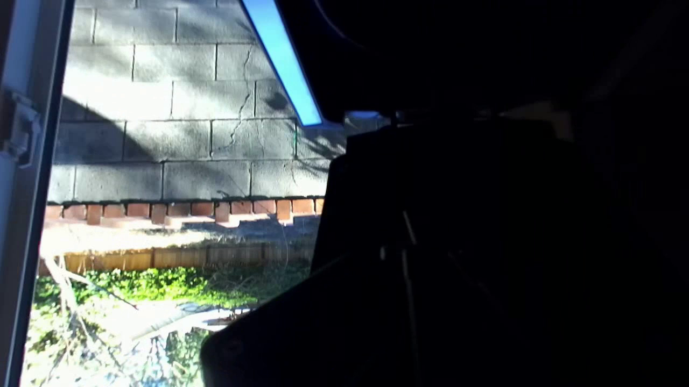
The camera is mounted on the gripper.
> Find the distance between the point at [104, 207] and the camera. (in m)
1.81 m.
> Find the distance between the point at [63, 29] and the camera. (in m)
0.44 m.
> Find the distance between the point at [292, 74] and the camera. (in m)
0.22 m.
